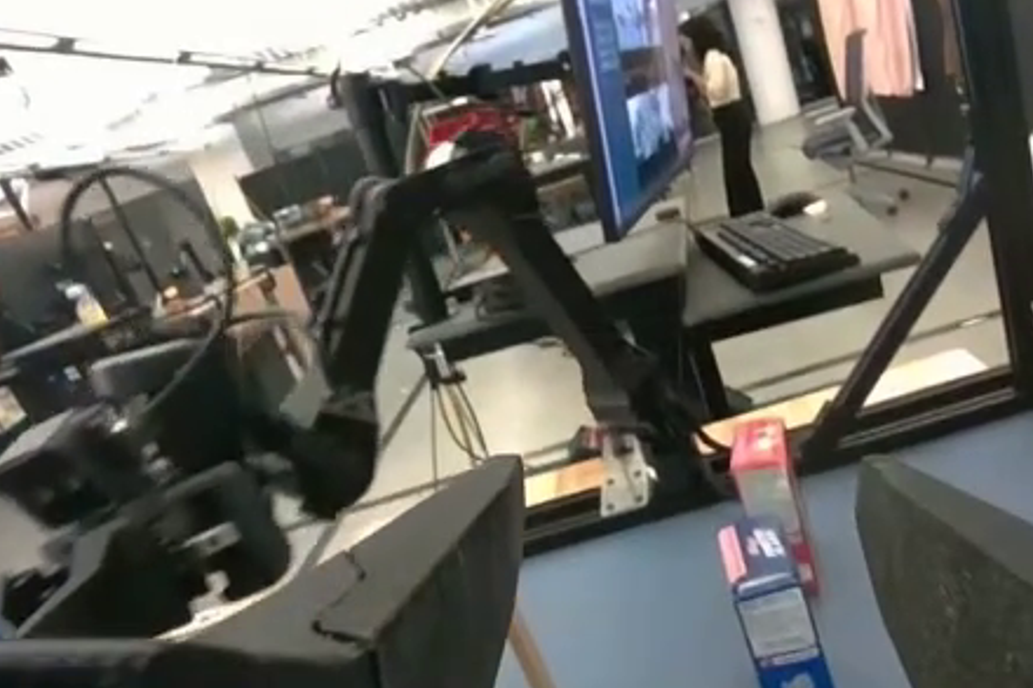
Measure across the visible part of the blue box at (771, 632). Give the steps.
Real size ≈ 3.9 cm
Endpoints: (748, 640), (812, 620)
Size in the image = sqrt((812 - 748)^2 + (640 - 620)^2) = 67 px
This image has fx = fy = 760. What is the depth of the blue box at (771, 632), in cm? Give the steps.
Distance = focal length * real size / size in the image = 760 * 3.9 / 67 = 44.2 cm
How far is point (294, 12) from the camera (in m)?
4.685
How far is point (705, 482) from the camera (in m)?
0.758
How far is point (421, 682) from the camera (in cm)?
6.8
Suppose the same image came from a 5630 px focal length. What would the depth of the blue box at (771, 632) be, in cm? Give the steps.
Distance = focal length * real size / size in the image = 5630 * 3.9 / 67 = 327.7 cm
